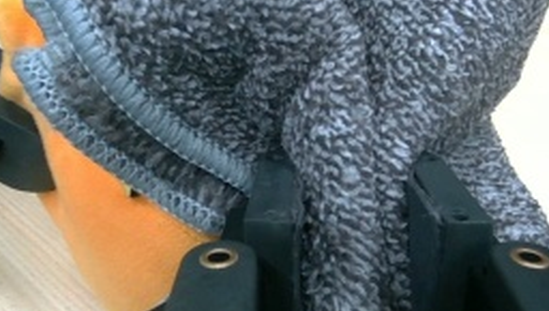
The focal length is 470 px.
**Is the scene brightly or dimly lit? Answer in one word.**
Brightly

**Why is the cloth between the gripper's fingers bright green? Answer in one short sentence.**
The cloth between the fingers is grey, not green.

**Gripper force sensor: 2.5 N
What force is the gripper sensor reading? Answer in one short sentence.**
The gripper force sensor reads 2.5 N.

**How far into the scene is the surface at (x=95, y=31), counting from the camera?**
Roughly 81 mm.

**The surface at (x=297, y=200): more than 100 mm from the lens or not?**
No.

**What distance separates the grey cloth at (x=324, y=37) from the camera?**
The depth is 82 mm.

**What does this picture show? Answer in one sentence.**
A black gripper is around a fuzzy grey cloth with a stitched edge, with an orange fabric item and a light wood-look surface behind it.

